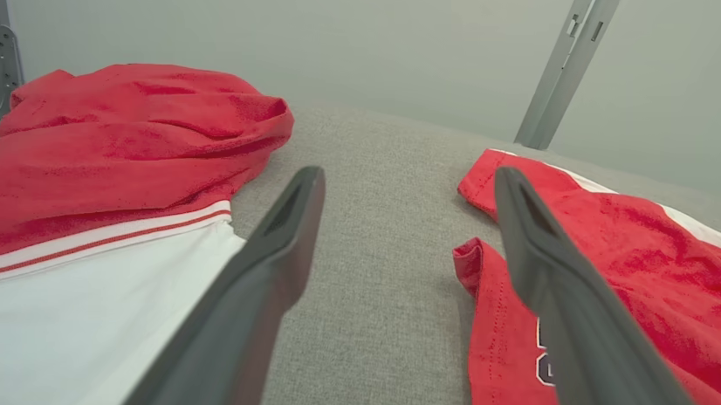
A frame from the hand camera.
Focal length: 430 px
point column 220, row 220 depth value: 280mm
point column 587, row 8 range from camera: 673mm
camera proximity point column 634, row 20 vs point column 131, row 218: point column 131, row 218
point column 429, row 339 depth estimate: 252mm
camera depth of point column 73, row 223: 257mm
